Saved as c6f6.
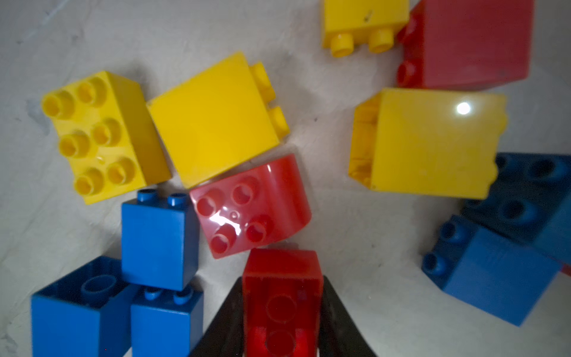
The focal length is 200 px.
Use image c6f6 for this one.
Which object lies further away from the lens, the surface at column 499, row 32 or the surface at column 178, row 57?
The surface at column 178, row 57 is deeper.
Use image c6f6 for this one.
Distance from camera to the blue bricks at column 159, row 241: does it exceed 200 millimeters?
no
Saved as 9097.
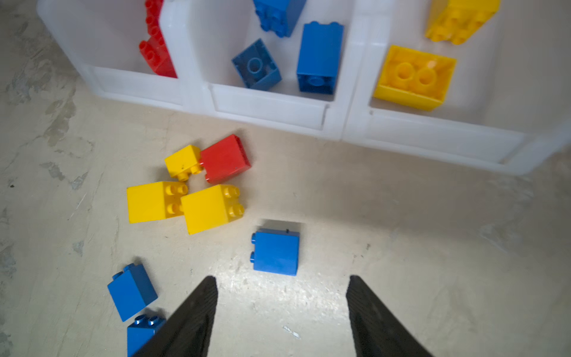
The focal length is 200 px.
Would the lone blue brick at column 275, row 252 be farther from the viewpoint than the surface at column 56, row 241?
no
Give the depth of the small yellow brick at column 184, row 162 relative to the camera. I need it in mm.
Depth: 195 millimeters.
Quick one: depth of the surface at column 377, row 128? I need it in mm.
I'd estimate 140 millimeters.
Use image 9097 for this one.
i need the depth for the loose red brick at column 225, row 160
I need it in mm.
The depth is 187 millimeters.
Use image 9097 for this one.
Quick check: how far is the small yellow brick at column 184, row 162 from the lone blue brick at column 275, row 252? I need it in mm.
Roughly 118 millimeters in a straight line.
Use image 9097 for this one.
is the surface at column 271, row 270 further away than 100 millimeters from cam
yes
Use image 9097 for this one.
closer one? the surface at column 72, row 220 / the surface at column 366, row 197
The surface at column 366, row 197 is closer.
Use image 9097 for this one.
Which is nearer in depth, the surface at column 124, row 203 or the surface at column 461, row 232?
The surface at column 461, row 232 is closer.
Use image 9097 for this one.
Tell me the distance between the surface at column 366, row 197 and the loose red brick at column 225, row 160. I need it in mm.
The distance is about 132 millimeters.
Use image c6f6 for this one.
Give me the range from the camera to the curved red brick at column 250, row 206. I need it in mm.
The depth is 85 millimeters.
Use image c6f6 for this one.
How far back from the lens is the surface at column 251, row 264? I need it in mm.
Approximately 87 millimeters.
